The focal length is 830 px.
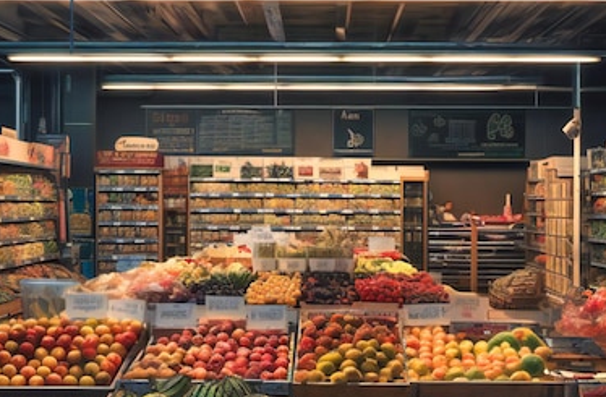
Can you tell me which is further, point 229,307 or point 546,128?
point 546,128

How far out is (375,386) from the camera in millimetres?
3756

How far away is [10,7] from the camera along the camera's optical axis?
11.5 metres

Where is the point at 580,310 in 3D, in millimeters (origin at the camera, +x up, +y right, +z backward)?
(-836, 2080, -6117)

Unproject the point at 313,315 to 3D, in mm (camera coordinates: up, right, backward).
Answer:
(-697, 63, -4904)

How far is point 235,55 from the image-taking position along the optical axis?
9.50 meters

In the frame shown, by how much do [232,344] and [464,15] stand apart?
8178 mm

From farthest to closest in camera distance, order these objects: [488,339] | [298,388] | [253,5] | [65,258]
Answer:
[65,258], [253,5], [488,339], [298,388]

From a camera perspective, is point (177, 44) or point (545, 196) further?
point (545, 196)

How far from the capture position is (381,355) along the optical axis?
13.0ft

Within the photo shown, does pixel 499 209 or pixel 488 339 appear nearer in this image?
pixel 488 339

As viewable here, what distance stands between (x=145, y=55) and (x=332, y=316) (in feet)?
17.8

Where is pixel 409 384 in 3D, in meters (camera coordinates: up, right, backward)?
(-0.86, 0.49, -3.76)

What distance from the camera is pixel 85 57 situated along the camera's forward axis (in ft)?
30.0

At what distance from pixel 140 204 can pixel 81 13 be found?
3.89 metres

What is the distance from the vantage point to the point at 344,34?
12.2 m

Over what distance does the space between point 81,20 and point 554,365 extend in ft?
29.4

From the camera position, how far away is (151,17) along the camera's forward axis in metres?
11.1

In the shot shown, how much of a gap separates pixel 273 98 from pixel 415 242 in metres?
3.93

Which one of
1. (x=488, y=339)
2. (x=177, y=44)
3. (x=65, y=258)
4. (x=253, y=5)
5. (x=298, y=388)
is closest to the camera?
(x=298, y=388)

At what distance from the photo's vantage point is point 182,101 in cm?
1585

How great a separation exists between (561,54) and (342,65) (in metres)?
6.77

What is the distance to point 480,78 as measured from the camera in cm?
1375
